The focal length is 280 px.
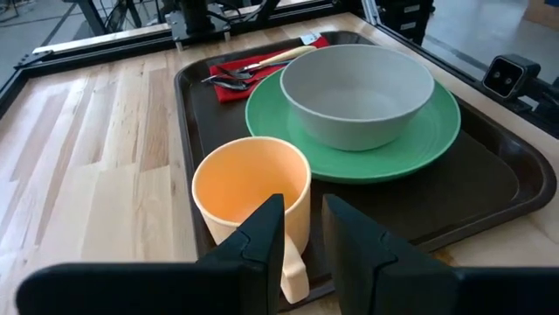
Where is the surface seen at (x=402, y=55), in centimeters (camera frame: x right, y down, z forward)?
(15.3, -13.2, 35.6)

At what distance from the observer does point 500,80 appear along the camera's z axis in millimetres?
386

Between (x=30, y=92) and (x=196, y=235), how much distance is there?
535 millimetres

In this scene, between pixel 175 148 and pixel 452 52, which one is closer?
pixel 175 148

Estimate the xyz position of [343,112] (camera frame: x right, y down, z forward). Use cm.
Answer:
(8.6, -6.6, 39.5)

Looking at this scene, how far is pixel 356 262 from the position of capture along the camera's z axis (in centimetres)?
7.3

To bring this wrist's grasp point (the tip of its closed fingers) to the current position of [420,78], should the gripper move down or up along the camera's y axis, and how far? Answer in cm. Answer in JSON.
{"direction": "up", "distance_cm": 11.6}

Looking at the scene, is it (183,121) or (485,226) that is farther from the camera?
(183,121)

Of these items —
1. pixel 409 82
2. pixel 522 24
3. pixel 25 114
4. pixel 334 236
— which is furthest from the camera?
pixel 522 24

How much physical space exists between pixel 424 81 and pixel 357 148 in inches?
4.32

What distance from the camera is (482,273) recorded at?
35 millimetres

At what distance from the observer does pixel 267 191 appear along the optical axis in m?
0.269

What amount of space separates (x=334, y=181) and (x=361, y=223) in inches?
8.14

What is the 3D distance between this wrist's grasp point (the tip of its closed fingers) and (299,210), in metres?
0.082

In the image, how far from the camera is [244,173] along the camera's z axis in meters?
0.250

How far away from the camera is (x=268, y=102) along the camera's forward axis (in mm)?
390

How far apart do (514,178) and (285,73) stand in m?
0.281

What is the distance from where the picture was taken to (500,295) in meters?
0.035

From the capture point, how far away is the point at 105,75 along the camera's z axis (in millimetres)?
562

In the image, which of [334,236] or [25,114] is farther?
[25,114]

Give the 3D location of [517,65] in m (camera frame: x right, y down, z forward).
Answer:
(0.304, -0.122, 0.361)

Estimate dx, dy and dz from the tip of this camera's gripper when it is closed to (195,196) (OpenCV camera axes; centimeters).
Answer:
(-7.0, 0.6, 8.7)

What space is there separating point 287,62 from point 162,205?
0.329 meters

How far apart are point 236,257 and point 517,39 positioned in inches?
130.40

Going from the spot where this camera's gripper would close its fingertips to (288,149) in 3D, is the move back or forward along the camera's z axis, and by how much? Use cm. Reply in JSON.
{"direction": "forward", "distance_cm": 11.8}

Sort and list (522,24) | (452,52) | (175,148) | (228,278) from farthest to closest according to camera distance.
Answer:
(522,24), (452,52), (175,148), (228,278)

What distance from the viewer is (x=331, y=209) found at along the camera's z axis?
9.3 centimetres
